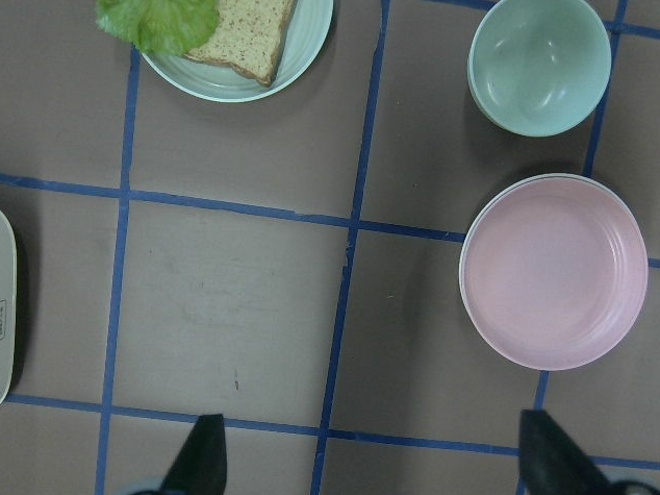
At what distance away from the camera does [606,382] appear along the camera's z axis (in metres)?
0.555

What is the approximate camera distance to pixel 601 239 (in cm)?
52.3

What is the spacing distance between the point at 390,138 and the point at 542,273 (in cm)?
22.3

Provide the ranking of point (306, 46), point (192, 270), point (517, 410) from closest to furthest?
point (306, 46), point (192, 270), point (517, 410)

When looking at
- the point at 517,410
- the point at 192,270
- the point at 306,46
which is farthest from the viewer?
the point at 517,410

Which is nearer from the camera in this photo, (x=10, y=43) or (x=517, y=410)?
(x=10, y=43)

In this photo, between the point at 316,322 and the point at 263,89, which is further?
the point at 316,322

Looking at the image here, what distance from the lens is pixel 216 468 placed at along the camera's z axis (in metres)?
0.135

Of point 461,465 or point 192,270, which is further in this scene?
point 461,465

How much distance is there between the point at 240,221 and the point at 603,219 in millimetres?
388

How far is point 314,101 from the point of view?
0.504 m

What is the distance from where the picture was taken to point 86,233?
51.2cm

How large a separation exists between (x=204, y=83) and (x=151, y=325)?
262 mm

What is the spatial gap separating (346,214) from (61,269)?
30.9 cm

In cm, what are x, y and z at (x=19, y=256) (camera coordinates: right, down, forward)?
(-32.9, 1.0, 51.2)

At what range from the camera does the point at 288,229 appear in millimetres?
519

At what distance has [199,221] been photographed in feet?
1.688

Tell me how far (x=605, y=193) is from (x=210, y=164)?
412 millimetres

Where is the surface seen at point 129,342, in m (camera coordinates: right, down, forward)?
(-0.219, 0.104, 0.528)

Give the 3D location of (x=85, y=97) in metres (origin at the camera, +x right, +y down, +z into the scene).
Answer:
(-0.250, -0.153, 0.495)

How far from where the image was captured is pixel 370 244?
0.525 m

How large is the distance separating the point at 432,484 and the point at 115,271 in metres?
0.433

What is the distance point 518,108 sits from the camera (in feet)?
1.644
